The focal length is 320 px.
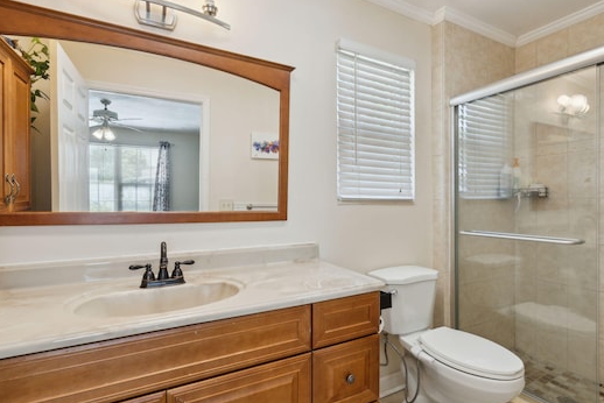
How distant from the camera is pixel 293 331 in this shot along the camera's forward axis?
1.09m

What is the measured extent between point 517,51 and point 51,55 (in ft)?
9.97

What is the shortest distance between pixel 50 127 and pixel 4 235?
0.43 metres

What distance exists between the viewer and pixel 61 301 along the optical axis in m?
1.08

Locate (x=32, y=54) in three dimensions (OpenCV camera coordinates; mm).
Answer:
(-1012, -551, 1276)

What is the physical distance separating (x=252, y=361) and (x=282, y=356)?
0.36ft

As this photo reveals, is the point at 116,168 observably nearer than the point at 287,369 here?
No

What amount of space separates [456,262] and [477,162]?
0.70 metres

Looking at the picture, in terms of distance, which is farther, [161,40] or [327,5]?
[327,5]

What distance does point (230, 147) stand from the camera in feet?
5.21

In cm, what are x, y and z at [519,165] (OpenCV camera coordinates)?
(144, -23, 207)

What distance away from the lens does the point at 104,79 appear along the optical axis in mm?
1372

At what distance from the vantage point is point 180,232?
1.48 meters

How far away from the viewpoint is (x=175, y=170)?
4.82 feet

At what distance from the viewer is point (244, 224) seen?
1.62 metres

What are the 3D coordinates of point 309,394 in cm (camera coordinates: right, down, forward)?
(3, 70, 112)

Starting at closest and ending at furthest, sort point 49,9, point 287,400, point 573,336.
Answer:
point 287,400
point 49,9
point 573,336

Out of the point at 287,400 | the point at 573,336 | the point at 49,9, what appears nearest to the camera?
the point at 287,400

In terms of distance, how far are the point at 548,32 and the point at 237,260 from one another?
276 centimetres

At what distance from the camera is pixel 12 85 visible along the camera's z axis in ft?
4.11

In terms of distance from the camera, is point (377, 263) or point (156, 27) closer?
point (156, 27)

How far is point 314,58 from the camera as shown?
1819mm

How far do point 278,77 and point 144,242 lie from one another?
1.04 meters
